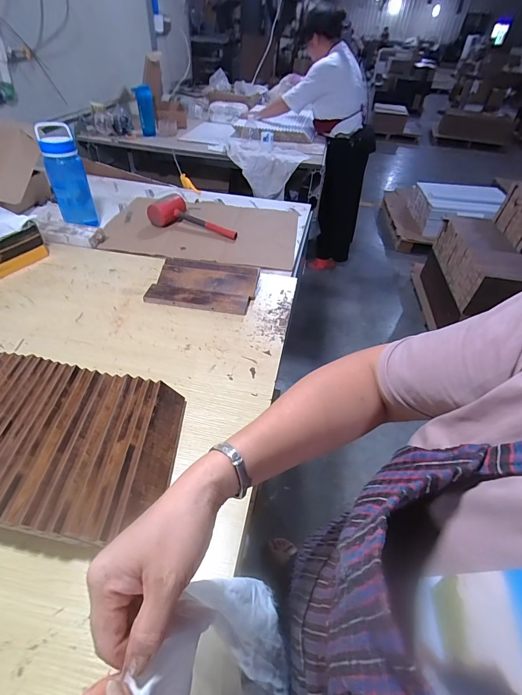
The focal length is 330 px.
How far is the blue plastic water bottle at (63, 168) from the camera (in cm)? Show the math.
Edges: (50, 121), (82, 225)
Real span ≈ 32.9 cm
Span in the image = √((82 - 50)² + (225 - 121)²) = 109 px
Depth = focal length · real span / span in the image = 330 · 32.9 / 109 = 99.6 cm
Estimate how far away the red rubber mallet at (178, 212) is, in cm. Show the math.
Edges: (147, 216), (236, 232)
Real span ≈ 30.5 cm
Span in the image = √((236 - 147)² + (232 - 216)²) = 90 px
Depth = focal length · real span / span in the image = 330 · 30.5 / 90 = 111.8 cm
